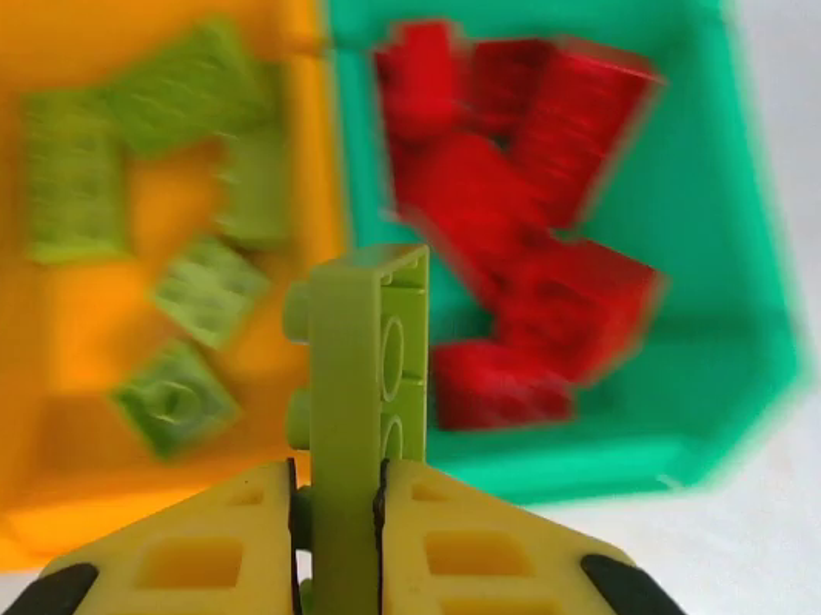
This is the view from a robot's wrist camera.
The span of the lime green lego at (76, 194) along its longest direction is 6.2 centimetres.
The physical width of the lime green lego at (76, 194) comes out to 3.3 centimetres.
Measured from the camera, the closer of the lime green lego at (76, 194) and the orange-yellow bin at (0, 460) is the orange-yellow bin.
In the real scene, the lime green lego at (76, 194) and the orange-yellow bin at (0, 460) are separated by 9.1 centimetres, point to point.
